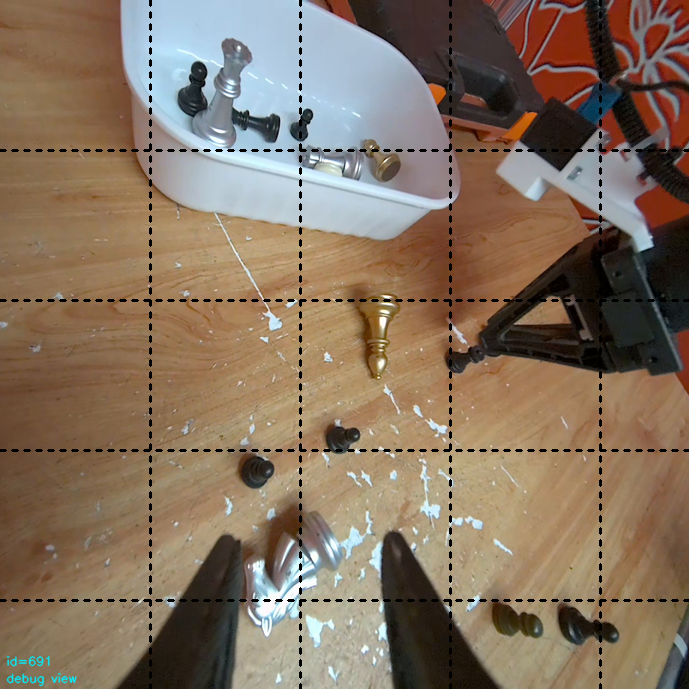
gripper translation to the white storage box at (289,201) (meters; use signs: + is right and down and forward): -0.012, -0.046, +0.200
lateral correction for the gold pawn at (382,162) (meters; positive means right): +0.067
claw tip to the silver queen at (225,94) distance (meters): 0.253
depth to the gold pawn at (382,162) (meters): 0.346
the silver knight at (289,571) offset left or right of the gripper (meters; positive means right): -0.009
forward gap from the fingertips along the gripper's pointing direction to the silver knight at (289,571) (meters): 0.057
